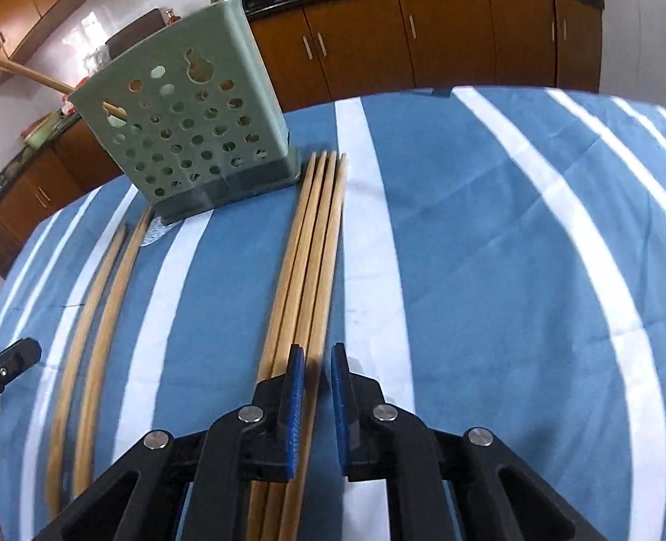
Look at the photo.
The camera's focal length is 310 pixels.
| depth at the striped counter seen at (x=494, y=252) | 0.145 metres |
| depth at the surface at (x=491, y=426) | 0.097 metres |
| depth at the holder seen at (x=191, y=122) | 0.172 metres |
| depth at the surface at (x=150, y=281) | 0.194 metres |
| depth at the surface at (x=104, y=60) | 1.149 metres |
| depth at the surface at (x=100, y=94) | 0.134 metres |
